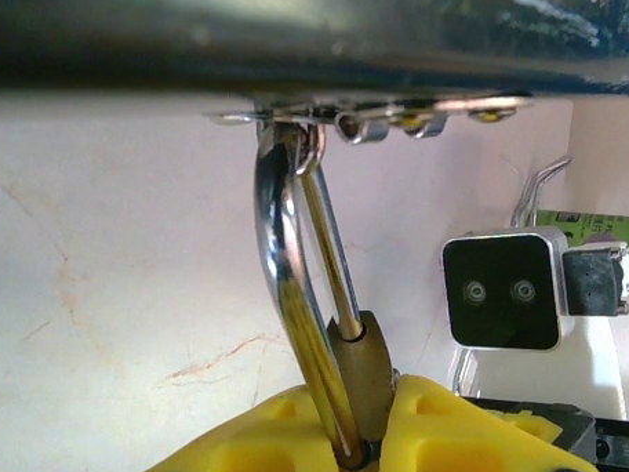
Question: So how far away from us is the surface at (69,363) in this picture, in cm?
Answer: The depth is 12.2 cm.

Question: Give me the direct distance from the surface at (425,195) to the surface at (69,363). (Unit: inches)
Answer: Approximately 7.3 in.

